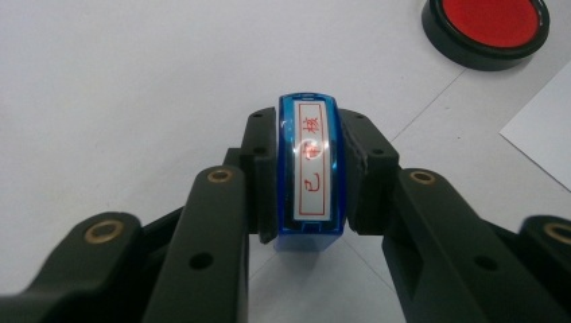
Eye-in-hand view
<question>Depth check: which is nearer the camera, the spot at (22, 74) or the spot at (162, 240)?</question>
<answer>the spot at (162, 240)</answer>
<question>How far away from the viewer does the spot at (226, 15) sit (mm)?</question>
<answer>178 millimeters</answer>
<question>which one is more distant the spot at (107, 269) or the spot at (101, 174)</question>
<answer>the spot at (101, 174)</answer>
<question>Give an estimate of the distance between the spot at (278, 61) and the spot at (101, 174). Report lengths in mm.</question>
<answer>109 millimeters</answer>
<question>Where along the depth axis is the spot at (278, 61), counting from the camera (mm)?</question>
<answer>168 millimeters</answer>
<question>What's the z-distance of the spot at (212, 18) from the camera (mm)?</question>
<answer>177 millimeters</answer>
